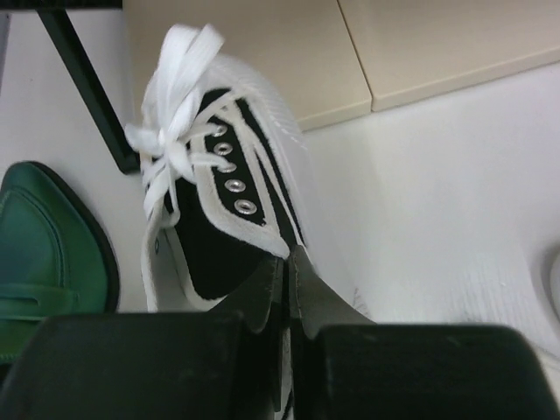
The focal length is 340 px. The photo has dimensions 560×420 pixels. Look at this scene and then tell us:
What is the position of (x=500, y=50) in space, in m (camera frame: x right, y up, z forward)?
(0.197, 0.147, 0.309)

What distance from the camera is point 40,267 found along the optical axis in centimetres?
28.3

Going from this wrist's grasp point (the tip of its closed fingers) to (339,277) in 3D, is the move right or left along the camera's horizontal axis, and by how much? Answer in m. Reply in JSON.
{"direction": "right", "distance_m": 0.048}

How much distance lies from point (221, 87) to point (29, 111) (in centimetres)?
34.7

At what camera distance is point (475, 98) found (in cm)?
32.8

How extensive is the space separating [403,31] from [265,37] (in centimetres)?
13.6

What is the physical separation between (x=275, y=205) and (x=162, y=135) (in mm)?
68

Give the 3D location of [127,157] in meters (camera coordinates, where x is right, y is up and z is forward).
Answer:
(-0.159, 0.054, 0.344)

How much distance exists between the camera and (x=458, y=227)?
0.984 feet

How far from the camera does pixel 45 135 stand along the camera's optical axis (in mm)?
386

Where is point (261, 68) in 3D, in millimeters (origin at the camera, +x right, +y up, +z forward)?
(-23, 141, 338)

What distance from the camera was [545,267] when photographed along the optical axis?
283 mm

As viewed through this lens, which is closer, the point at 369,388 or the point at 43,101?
the point at 369,388

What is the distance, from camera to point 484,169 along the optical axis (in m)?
0.310

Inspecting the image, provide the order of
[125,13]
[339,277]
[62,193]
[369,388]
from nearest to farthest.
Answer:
1. [369,388]
2. [339,277]
3. [62,193]
4. [125,13]

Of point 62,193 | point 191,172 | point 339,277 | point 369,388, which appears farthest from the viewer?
point 62,193

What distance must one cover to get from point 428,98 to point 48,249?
377 mm

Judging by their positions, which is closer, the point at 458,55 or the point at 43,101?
the point at 458,55

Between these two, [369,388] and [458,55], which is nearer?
[369,388]

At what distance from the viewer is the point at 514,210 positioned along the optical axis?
0.976 feet

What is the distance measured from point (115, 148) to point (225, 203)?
23.7cm

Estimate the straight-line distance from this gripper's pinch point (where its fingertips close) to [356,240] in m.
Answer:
0.173

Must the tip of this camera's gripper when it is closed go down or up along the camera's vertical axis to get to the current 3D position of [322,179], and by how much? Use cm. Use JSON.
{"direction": "up", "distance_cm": 4.9}

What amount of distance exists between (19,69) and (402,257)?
19.40 inches

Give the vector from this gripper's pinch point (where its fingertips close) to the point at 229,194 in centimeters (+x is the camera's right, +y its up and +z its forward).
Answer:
(-2.6, 2.6, 0.8)

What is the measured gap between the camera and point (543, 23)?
30.9 centimetres

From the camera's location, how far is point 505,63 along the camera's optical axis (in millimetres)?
311
